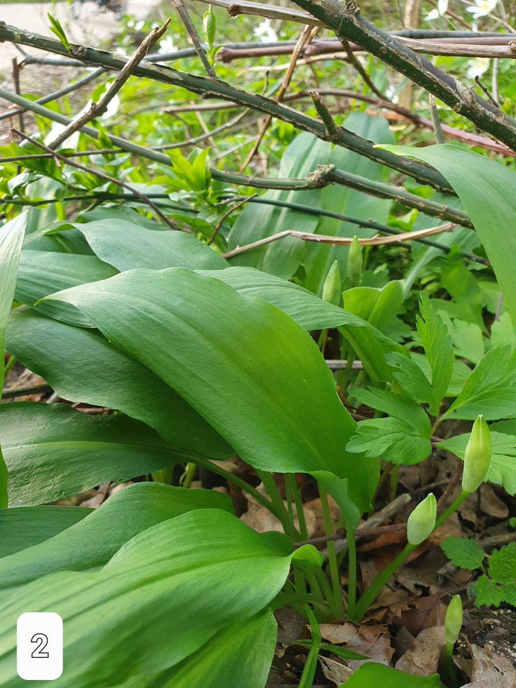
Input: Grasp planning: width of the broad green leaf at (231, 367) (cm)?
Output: approx. 4.9 centimeters
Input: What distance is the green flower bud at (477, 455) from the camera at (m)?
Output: approx. 0.233 meters
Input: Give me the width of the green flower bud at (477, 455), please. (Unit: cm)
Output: approx. 1.0 centimeters
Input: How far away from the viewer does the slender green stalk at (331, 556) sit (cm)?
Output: approx. 29.0 centimeters
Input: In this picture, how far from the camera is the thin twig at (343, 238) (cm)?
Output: approx. 39.6 centimeters
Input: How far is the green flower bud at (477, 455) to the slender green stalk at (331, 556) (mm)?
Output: approx. 91 millimeters
